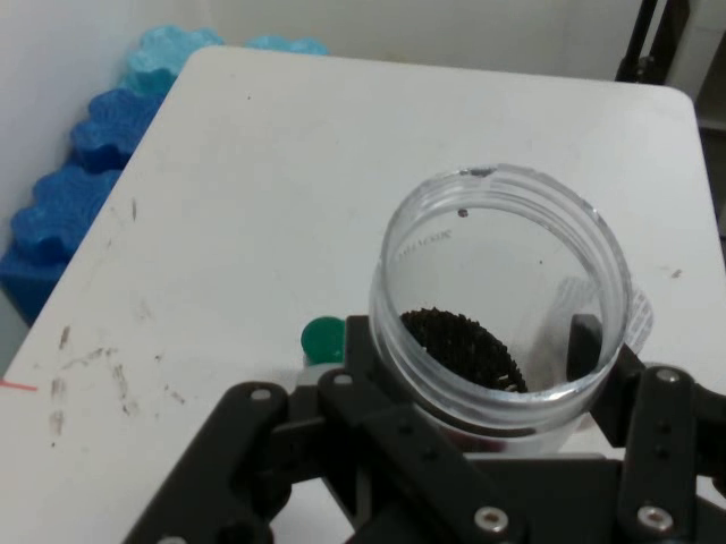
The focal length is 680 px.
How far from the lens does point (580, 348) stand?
0.592 feet

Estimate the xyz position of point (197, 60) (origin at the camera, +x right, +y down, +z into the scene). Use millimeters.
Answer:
(-202, -258, 843)

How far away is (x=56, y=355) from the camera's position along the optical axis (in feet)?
1.902

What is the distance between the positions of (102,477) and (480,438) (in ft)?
1.413

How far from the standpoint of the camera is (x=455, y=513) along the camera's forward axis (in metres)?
0.096

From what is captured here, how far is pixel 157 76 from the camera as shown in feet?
3.106

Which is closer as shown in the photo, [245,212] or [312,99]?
[245,212]

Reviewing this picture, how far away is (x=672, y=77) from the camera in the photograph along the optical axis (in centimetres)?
116.8

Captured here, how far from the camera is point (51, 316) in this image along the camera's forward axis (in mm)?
605

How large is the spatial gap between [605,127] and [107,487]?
59.5cm

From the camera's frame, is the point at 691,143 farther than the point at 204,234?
Yes

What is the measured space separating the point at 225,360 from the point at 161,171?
25.2cm

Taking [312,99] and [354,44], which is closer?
[312,99]

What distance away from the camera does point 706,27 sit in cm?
107.9

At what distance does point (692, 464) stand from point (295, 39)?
1.041 m

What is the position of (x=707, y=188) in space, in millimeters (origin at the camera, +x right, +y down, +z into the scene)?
(338, -82, 682)

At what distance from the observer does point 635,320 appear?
1.464 ft

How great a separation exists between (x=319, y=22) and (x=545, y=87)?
16.24 inches

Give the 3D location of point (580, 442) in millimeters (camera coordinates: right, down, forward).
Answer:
(162, 128, 517)

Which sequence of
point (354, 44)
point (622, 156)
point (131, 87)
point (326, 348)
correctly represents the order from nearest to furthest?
point (326, 348), point (622, 156), point (131, 87), point (354, 44)

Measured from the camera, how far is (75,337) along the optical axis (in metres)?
0.591

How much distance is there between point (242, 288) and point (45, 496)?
224 mm

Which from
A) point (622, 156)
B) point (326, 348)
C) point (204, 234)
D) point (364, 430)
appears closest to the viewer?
point (364, 430)
